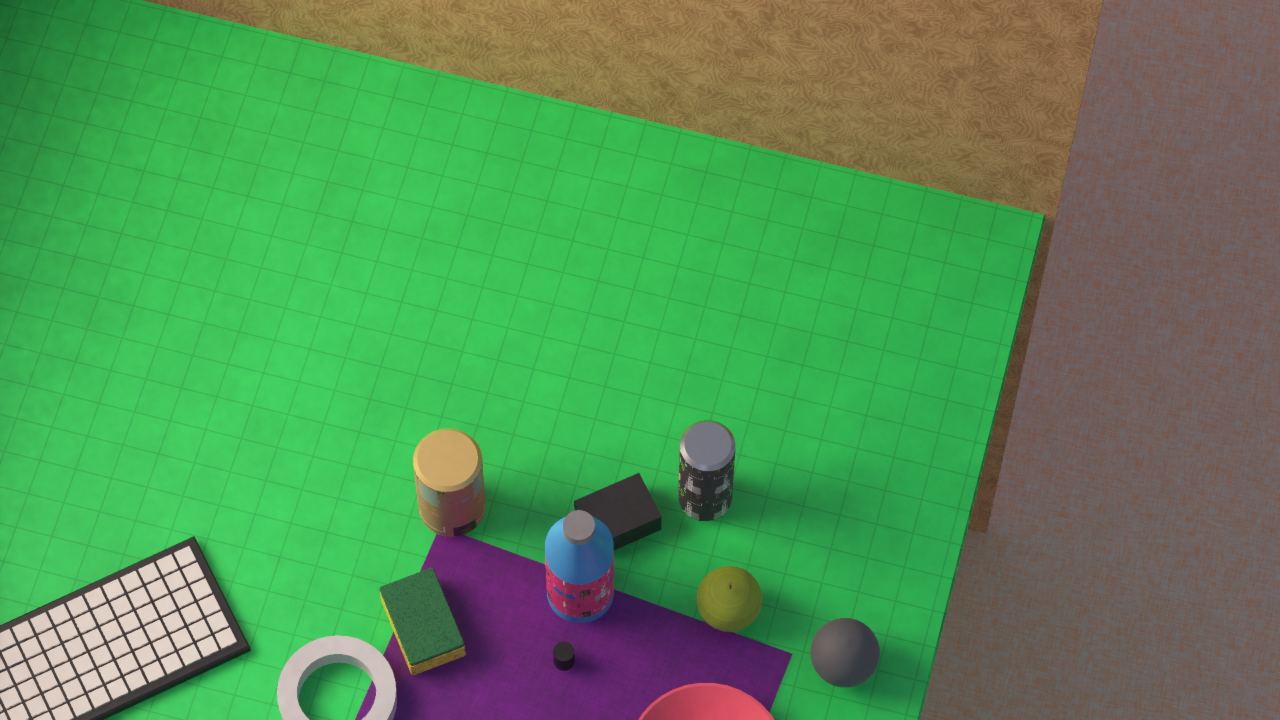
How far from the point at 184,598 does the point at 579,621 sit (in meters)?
0.383

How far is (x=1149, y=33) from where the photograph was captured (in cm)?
512.3

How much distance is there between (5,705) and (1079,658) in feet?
4.838

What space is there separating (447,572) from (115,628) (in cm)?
32.5

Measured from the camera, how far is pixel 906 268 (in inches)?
158.96

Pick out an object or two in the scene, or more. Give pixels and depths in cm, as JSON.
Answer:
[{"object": "ball", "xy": [845, 652], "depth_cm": 379.5}, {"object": "bottle", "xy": [579, 567], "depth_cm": 375.9}]

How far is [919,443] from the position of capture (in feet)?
12.982

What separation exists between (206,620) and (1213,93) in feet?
5.846

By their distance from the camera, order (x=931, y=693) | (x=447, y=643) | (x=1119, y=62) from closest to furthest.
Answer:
1. (x=447, y=643)
2. (x=931, y=693)
3. (x=1119, y=62)

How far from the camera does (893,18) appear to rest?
3.791 meters

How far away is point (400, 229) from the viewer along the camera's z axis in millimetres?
4053

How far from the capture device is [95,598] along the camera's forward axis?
3.866 meters

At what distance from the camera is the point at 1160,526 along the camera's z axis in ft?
15.871

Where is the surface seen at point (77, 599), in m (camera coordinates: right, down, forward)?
(-0.544, 0.232, 3.865)

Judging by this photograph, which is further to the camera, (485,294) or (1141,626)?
(1141,626)

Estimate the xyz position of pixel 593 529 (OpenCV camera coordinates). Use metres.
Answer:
(-0.043, 0.158, 3.731)

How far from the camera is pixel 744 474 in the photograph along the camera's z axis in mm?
3942

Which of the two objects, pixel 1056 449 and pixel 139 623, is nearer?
pixel 139 623
